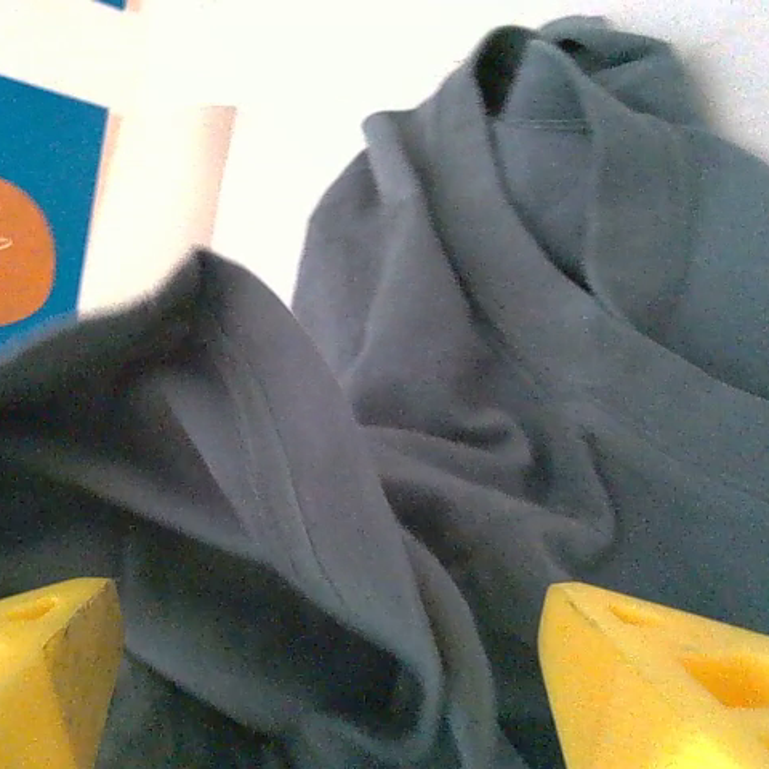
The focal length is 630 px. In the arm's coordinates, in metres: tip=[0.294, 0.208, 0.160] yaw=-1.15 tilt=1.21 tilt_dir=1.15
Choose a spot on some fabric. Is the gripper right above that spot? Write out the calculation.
Fabric: pixel (551, 367)
Spot straight below the gripper: (763, 600)
Gap right in the image ≈ -0.039 m
Gap up in the image ≈ 0.067 m
Image right, in the arm's axes = (cos(yaw), sin(yaw)) = (cos(-1.15), sin(-1.15)) = (0.408, -0.913)
Image up, in the arm's axes = (-sin(yaw), cos(yaw)) = (0.913, 0.408)
Move = gap right × image right + gap up × image up = -0.039 × (0.408, -0.913) + 0.067 × (0.913, 0.408) = (0.045, 0.063) m
Target = tip + move = (0.294, 0.208) + (0.045, 0.063) = (0.339, 0.271) m
Distance to move = √(0.045² + 0.063²) = 0.077 m
Lined up (within 0.02 m)? 0.077 ≥ 0.02, so no
